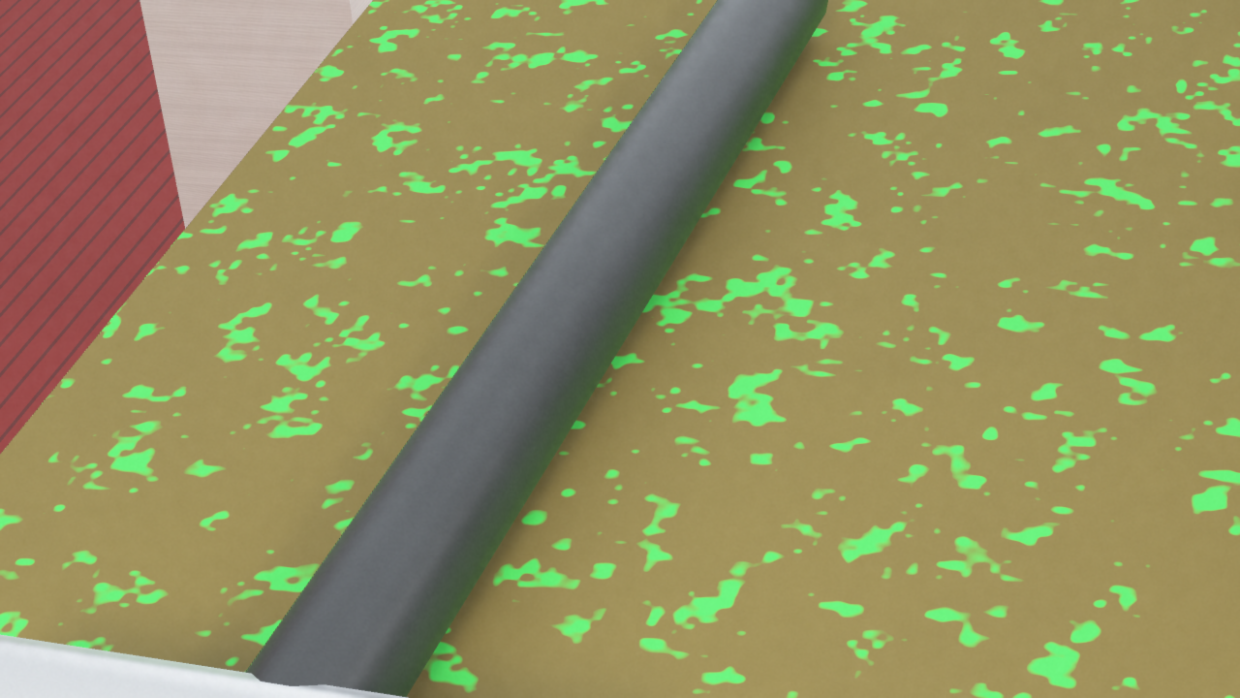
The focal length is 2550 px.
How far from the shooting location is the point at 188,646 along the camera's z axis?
18.07 inches

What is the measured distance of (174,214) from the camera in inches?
98.49

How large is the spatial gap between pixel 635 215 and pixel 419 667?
0.444 ft

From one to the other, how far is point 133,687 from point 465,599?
0.067 meters

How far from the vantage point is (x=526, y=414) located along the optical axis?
476 millimetres

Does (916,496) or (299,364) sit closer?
(916,496)

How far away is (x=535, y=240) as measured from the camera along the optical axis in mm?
576

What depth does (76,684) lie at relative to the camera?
0.409m

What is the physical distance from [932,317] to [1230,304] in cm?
6.1

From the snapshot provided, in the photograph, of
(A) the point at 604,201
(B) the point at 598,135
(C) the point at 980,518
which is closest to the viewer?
(C) the point at 980,518

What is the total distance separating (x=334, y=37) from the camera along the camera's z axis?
2057 mm

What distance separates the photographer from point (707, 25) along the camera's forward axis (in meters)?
0.609

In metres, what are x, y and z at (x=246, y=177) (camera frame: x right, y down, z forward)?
(-0.090, -0.041, 0.615)

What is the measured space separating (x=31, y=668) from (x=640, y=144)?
7.85 inches

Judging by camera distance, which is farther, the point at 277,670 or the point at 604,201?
the point at 604,201

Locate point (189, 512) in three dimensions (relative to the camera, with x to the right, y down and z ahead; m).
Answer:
(-0.084, 0.032, 0.495)

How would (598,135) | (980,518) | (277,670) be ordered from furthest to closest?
(598,135) > (980,518) > (277,670)

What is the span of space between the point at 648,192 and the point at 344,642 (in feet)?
0.517

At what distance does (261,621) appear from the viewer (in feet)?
1.520

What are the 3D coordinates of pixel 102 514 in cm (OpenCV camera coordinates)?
(-10.1, 3.2, 49.7)

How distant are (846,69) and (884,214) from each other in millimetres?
77

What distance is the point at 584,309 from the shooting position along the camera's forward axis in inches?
19.86
